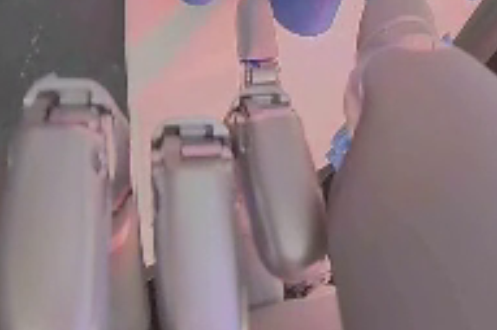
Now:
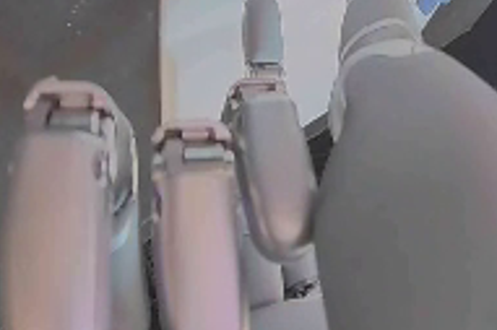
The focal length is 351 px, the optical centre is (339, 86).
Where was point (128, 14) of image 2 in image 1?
[90, 66]
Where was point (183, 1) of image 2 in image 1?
[151, 55]
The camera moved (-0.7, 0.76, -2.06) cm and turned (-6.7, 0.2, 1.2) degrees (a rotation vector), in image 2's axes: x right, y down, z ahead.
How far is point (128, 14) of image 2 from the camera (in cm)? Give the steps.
Match in image 1: (90, 66)
Lens distortion: too large to triangulate
Depth by eye ≈ 14.0 cm
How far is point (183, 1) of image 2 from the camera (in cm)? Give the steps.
Match in image 1: (151, 55)
Lens distortion: too large to triangulate
Depth by eye ≈ 15.5 cm
